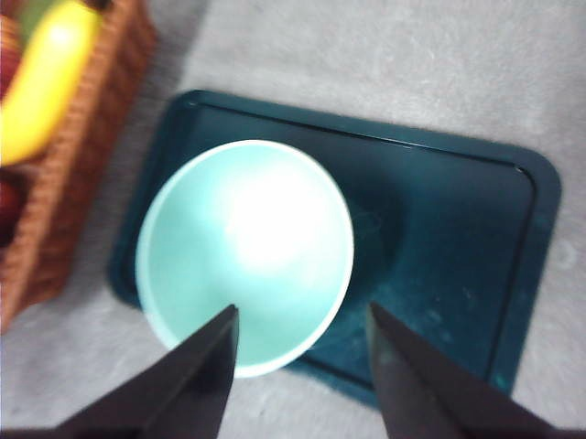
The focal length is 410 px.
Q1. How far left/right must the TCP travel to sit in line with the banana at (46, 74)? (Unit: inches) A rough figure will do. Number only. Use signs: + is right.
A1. -7

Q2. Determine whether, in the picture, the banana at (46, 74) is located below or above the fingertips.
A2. above

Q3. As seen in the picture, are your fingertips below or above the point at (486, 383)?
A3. above

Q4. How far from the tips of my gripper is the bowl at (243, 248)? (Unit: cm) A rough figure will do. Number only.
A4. 15

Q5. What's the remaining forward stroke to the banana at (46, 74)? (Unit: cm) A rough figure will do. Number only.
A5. 19

